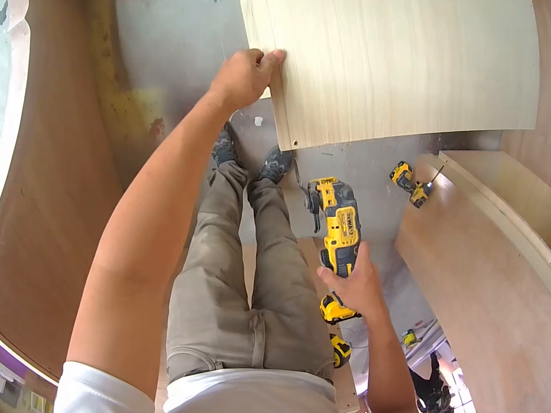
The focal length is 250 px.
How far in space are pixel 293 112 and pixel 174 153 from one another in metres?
0.23

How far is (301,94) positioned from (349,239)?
0.841 feet

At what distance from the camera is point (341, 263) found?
1.411ft

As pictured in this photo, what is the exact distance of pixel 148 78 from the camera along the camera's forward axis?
0.79 meters

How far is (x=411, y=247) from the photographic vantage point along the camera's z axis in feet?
3.99

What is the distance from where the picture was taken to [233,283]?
540mm

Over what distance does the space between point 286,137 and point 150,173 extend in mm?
254

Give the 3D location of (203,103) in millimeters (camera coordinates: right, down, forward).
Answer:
(-84, -122, 269)

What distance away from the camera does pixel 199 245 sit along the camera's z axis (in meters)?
0.59

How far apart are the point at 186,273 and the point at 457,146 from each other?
1501 millimetres

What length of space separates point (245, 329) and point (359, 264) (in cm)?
24.9

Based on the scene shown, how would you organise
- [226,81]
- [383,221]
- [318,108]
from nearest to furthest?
[226,81] → [318,108] → [383,221]

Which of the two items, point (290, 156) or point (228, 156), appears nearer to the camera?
point (228, 156)

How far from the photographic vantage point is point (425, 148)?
1078mm

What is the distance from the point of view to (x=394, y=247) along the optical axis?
1.45 m

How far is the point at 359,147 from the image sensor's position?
1059 mm

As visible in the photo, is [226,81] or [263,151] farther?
[263,151]

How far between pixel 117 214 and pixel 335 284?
355 mm

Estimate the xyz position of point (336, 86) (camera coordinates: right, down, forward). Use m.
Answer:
(0.104, -0.197, 0.370)

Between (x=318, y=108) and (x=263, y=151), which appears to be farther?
(x=263, y=151)

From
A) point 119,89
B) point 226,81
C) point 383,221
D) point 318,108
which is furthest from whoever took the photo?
point 383,221

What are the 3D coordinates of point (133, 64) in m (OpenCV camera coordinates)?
(-0.540, -0.560, 0.739)

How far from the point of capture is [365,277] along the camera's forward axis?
15.61 inches
